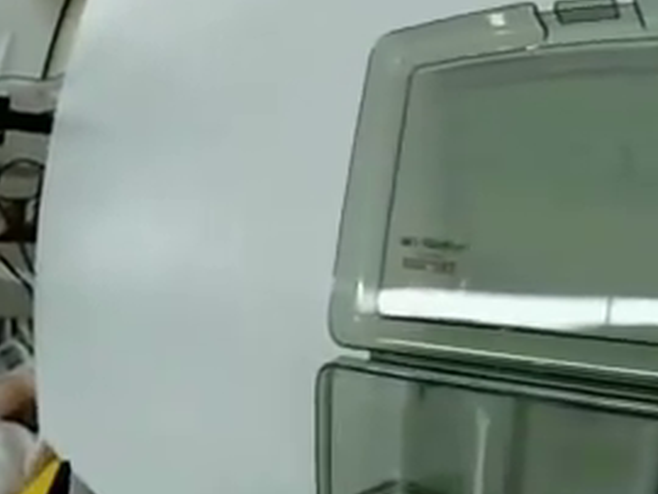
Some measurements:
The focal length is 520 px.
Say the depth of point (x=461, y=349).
Around 14.4 centimeters.
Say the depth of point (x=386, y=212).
Around 17.5 centimeters.
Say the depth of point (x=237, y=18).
Around 32.5 centimeters.
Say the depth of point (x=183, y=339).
Around 32.2 centimeters.
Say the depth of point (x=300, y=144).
Around 25.9 centimeters.
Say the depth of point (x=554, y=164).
Around 14.0 centimeters.
